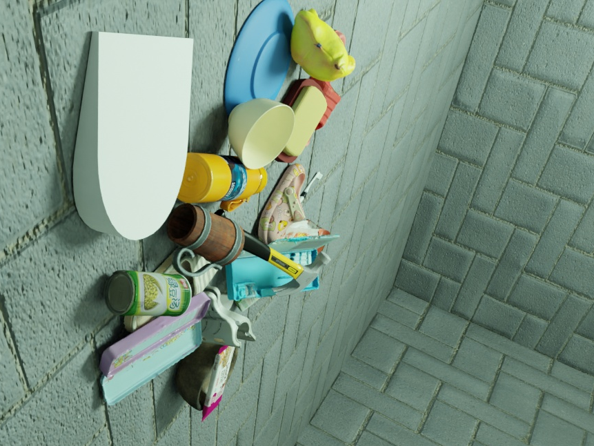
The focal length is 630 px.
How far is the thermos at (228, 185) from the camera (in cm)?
104.7
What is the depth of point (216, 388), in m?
1.31
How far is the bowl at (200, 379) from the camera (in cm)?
135.5
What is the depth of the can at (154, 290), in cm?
95.3
